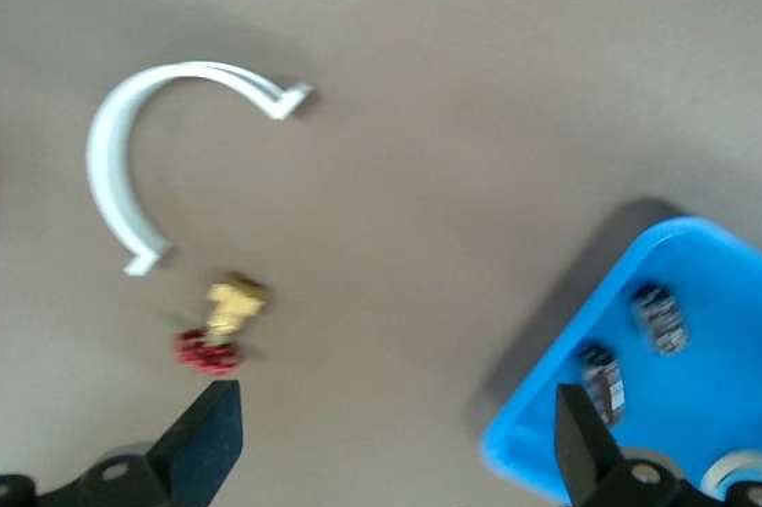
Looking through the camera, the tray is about 0.42 m away.
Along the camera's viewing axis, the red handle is 0.41 m out.
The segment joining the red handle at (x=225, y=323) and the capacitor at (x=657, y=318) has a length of 0.33 m.
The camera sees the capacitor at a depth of 0.40 m.
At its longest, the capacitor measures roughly 0.05 m.
